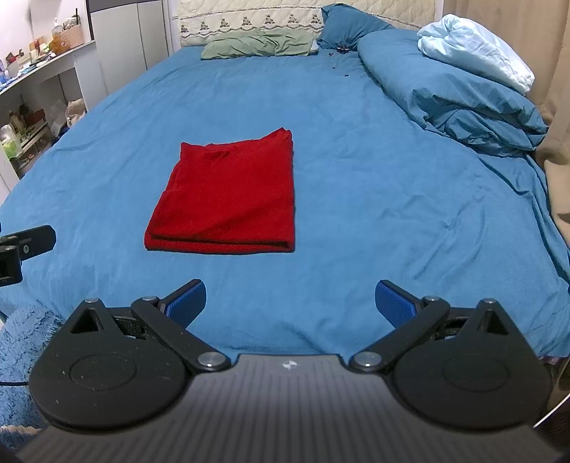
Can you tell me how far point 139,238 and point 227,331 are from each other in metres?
0.216

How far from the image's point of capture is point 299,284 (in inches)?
12.63

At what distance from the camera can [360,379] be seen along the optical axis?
52 mm

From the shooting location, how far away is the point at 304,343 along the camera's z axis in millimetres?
264

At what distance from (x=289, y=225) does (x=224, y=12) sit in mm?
1773

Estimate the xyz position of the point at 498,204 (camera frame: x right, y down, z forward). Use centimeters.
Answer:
(43.9, -5.0, 42.8)

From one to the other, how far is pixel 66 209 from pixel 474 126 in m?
1.005

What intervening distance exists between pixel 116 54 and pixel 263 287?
4.843 feet

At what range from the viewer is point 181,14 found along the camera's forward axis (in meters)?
1.287

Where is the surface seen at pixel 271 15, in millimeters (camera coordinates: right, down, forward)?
(-118, -1400, 1321)

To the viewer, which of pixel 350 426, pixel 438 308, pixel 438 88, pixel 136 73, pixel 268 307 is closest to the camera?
pixel 350 426

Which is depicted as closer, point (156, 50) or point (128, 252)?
point (128, 252)

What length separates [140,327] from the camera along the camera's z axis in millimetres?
77

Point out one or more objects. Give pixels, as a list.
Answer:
- fluffy blue rug (21, 342)

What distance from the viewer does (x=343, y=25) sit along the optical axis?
1.281m

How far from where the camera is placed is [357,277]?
328 millimetres

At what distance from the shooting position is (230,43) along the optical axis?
1.178 m

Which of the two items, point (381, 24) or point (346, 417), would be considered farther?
point (381, 24)
